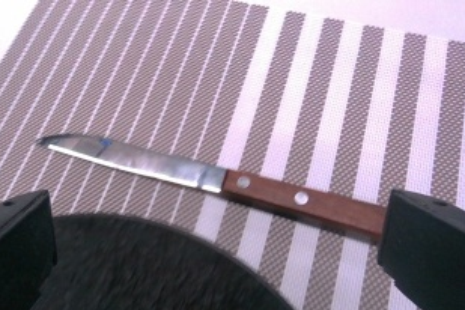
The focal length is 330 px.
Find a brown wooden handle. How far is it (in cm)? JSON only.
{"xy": [340, 212], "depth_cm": 14.5}
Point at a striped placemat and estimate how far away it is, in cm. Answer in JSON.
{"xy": [348, 109], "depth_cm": 17.3}
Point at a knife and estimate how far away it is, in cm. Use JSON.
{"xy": [294, 200], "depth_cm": 14.9}
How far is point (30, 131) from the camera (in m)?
0.19
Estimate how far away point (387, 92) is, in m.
0.17
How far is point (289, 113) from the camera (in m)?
0.17
